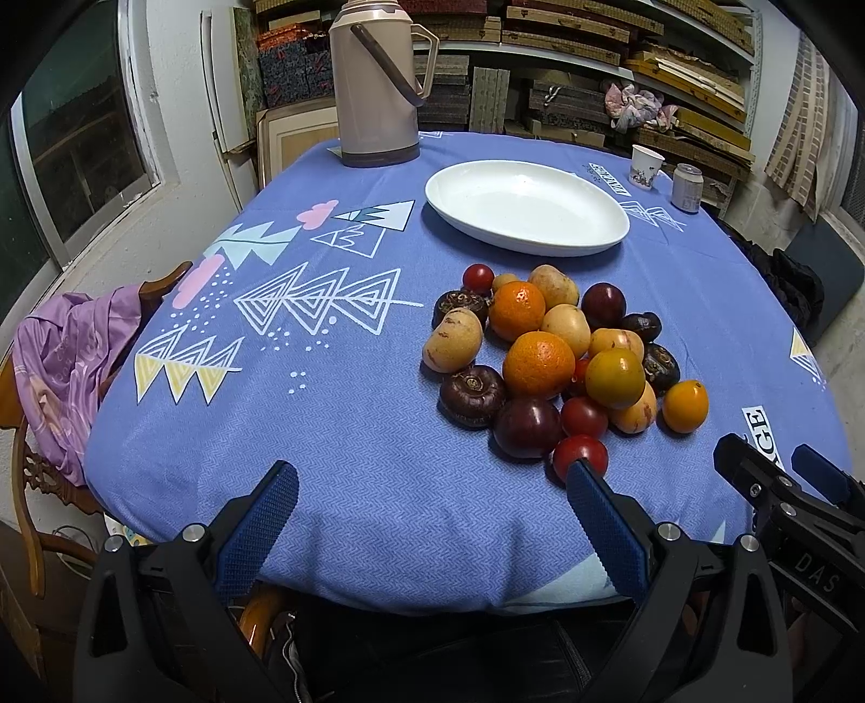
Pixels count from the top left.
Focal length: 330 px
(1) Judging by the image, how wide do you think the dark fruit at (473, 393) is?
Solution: 4.1 centimetres
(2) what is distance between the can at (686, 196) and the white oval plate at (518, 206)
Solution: 39.7 centimetres
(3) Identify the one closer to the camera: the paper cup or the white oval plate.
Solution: the white oval plate
